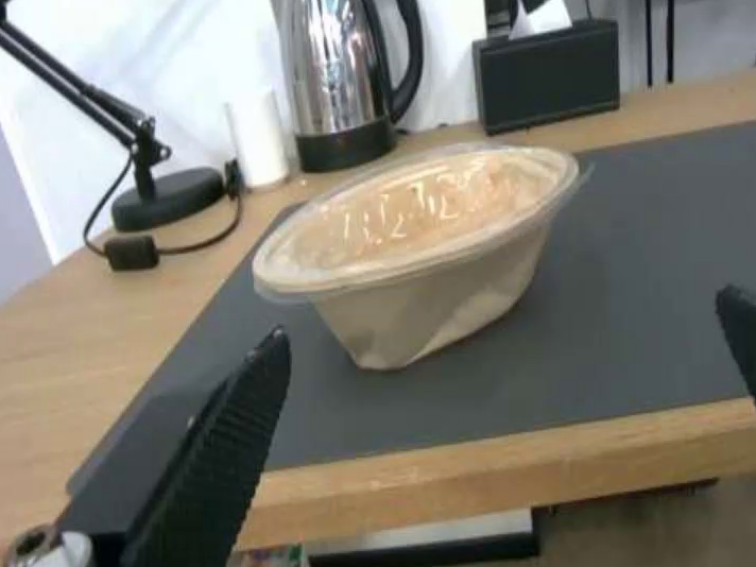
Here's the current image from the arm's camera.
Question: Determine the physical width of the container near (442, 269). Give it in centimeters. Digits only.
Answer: 16.3

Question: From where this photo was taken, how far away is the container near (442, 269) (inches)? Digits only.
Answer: 10.3

